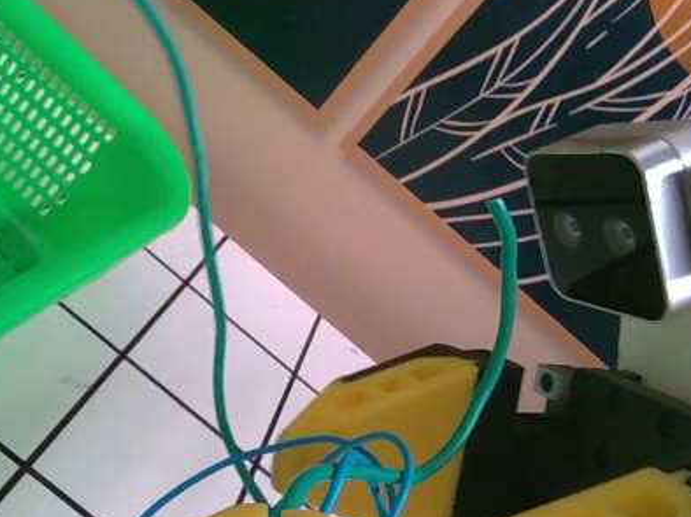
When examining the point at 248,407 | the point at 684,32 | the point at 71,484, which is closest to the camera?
the point at 71,484

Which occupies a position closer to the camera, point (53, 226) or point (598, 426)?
point (598, 426)

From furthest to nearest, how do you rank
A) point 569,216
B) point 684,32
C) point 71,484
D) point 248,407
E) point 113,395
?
point 684,32 > point 248,407 > point 113,395 > point 71,484 > point 569,216

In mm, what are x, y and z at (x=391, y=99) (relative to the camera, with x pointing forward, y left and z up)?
(560, -35, 125)

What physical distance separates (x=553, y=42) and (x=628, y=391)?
1.335 feet

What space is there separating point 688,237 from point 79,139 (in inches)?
12.67

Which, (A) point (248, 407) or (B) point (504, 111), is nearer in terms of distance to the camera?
(A) point (248, 407)

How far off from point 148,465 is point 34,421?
2.46 inches

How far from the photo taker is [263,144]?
23.10 inches

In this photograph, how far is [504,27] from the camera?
1.735 ft

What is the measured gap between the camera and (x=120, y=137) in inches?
14.80

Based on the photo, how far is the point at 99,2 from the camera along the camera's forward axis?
0.562m

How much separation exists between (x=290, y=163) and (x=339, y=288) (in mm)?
119

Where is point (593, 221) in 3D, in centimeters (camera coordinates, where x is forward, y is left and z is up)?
(17.0, -5.7, 0.8)

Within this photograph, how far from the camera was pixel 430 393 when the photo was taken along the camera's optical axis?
0.189 meters

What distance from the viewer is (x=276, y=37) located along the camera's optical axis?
1.820 feet

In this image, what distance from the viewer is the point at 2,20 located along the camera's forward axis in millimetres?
372

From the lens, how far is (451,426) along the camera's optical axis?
7.55 inches

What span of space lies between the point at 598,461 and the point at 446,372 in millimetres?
44

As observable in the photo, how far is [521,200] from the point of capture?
22.58 inches

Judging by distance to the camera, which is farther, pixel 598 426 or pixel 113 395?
pixel 113 395

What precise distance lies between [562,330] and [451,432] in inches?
17.39

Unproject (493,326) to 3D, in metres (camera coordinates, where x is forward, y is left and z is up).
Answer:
(0.616, -0.126, -0.060)
